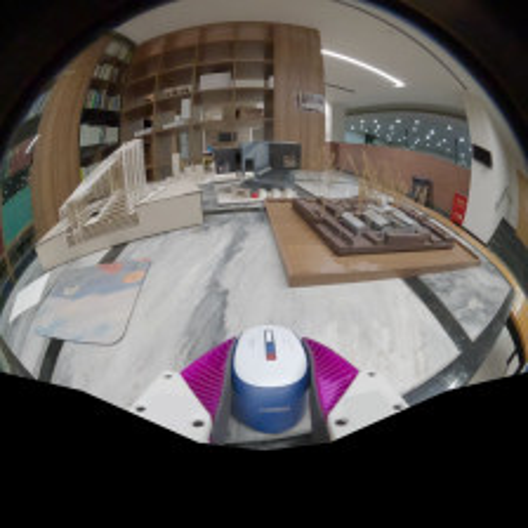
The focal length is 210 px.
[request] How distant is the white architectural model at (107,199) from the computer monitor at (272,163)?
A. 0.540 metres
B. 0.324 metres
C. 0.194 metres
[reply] A
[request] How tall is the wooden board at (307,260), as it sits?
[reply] 0.020 metres
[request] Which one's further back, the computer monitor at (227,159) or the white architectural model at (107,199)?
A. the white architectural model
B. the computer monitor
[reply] B
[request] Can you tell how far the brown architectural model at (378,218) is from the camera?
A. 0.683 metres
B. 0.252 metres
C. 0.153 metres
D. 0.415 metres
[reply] D
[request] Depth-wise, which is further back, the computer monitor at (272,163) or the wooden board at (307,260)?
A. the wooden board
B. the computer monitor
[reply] B
